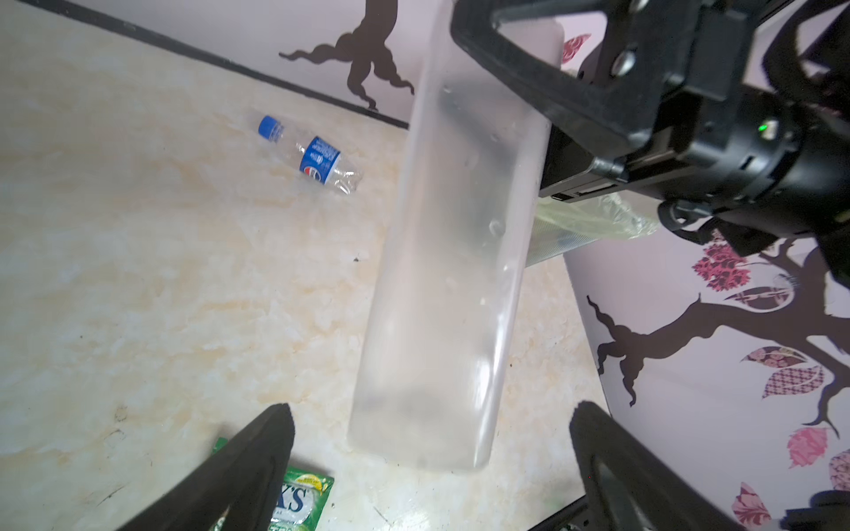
how far up or down should you move the gripper, in its own frame, to line up on the bottle at (308,153)? Spell it out.
fourteen millimetres up

